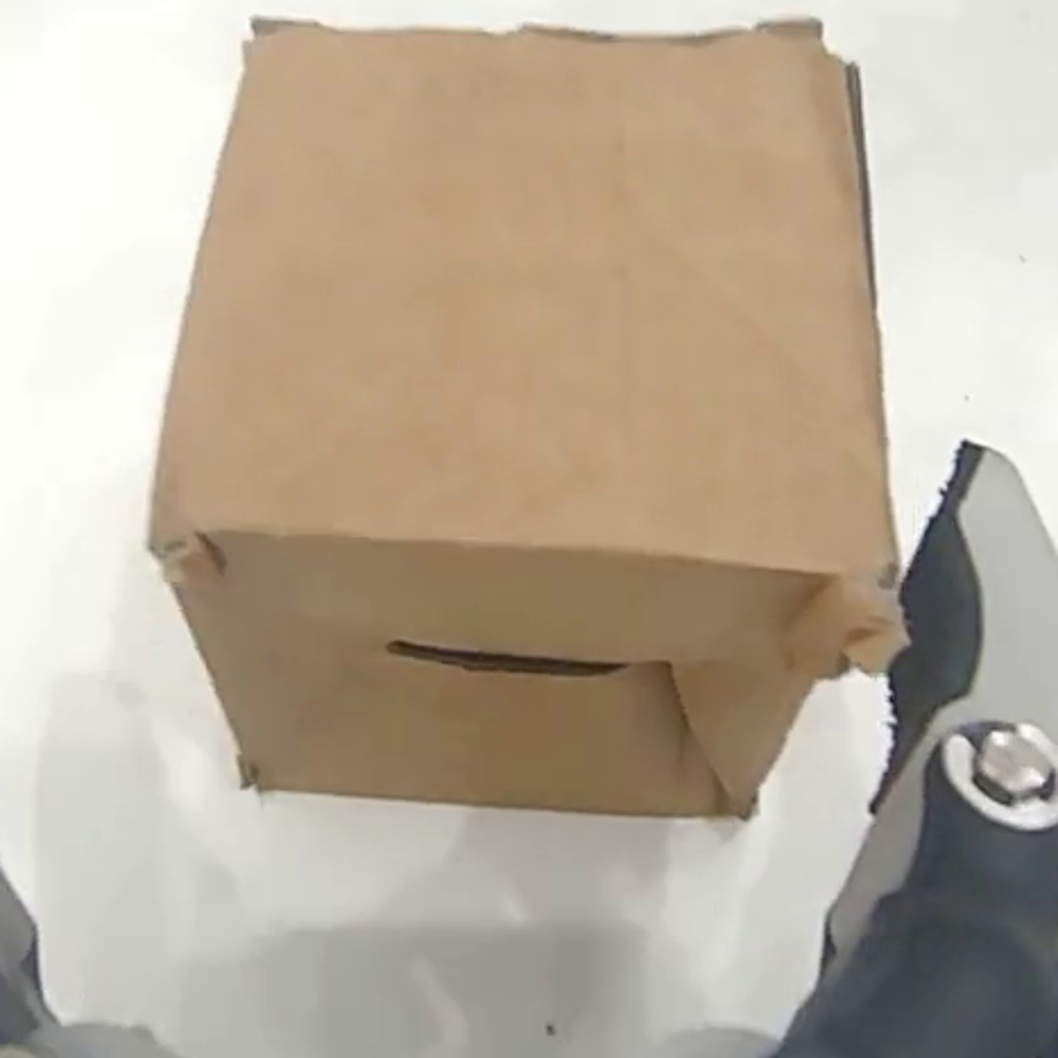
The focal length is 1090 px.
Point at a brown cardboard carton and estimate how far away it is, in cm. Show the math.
Position in the image: (524, 488)
Edge pixels: (166, 420), (882, 420)
Span in pixels = 882 - 166 = 716 px
Physical span ~ 7.2 cm
Distance = focal length * physical span / span in pixels = 1090 * 7.2 / 716 = 11.0 cm
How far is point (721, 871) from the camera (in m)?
0.161
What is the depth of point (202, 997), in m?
0.152
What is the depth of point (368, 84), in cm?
13.8
